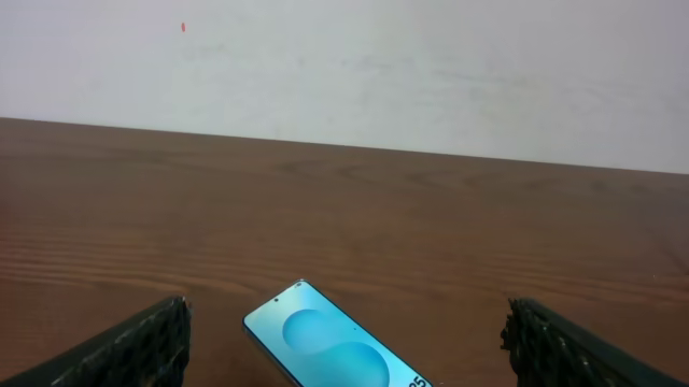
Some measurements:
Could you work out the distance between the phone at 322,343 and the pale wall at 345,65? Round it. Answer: Approximately 0.43 m.
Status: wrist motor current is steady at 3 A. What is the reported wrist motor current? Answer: The reported wrist motor current is 3 A.
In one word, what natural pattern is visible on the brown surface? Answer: Woodgrain
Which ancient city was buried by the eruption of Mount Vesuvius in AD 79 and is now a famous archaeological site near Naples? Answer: The city was Pompeii.
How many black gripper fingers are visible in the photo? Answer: Two black gripper fingers are visible.
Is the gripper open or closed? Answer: The gripper is open.
